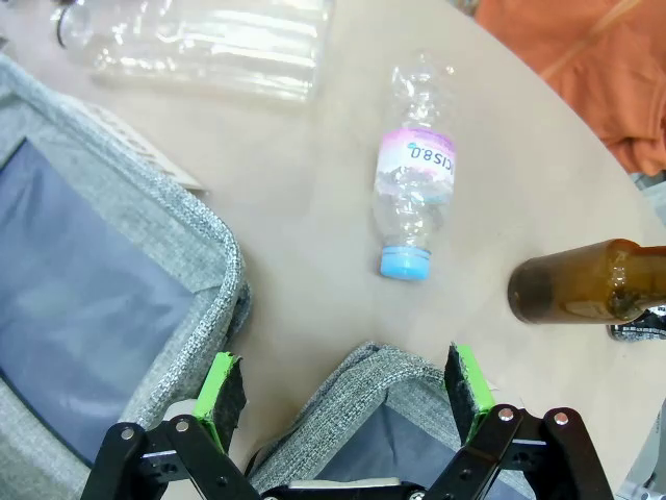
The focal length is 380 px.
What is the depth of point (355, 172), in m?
0.28
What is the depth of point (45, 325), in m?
0.23
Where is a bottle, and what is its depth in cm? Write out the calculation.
Location: (414, 176)
Edge pixels: (378, 162), (453, 171)
Apparent size = √((453 − 378)² + (171 − 162)²) = 76 px
Real size ≈ 5.7 cm
Depth = focal length × real size ÷ apparent size = 380 × 5.7 ÷ 76 = 28.5 cm
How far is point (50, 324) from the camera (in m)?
0.23
